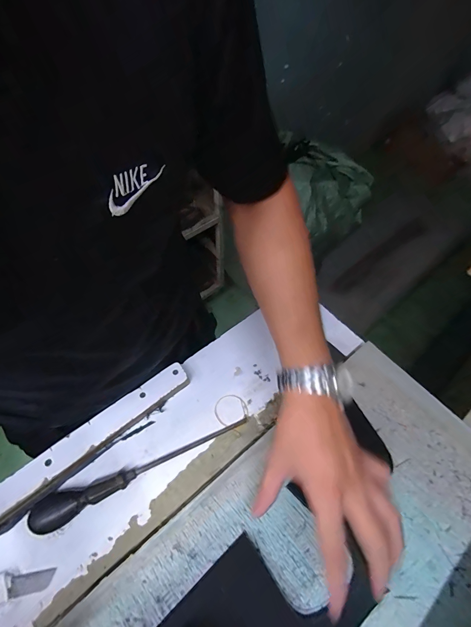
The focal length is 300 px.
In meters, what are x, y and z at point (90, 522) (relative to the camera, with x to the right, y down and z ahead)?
(-0.174, 0.251, 0.361)

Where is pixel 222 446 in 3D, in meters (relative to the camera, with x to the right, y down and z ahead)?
(-0.018, 0.184, 0.415)

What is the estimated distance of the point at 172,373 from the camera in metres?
0.449

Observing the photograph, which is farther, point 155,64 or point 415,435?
point 415,435

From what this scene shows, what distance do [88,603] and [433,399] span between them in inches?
18.69

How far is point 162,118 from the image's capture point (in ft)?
1.003

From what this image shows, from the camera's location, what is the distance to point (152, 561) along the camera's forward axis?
31.9 centimetres

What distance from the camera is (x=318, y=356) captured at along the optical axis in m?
0.298

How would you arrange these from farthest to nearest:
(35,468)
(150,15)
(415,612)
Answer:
1. (35,468)
2. (415,612)
3. (150,15)

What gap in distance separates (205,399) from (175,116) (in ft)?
1.181

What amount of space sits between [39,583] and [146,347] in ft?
0.919

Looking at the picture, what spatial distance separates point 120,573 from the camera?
31.2 centimetres

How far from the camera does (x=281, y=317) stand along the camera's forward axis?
32.1 cm

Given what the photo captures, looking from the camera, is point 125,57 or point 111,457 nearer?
point 125,57

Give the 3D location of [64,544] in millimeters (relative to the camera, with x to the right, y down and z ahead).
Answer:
(-198, 268, 349)

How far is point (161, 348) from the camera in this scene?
0.396 meters

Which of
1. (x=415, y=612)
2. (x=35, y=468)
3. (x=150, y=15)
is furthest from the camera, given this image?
(x=35, y=468)

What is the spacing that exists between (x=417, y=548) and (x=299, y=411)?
0.730ft

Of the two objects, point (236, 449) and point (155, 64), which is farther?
point (236, 449)

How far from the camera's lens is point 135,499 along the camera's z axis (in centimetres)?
37.6

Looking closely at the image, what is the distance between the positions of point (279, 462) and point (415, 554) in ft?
0.651

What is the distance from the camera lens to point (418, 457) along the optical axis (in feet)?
1.252

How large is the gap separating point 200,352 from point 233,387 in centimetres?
7.9
